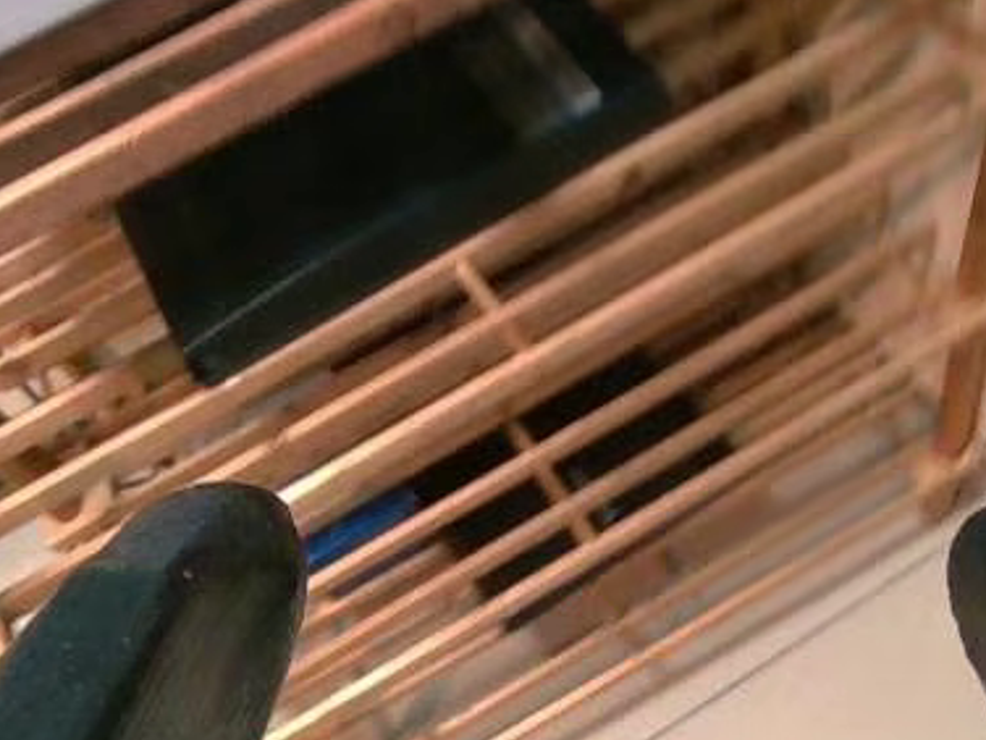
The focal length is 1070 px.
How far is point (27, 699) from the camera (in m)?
0.06
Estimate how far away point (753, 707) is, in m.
0.81
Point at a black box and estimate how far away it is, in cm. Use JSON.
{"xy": [371, 166], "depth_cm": 47.1}
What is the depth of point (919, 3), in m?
0.51
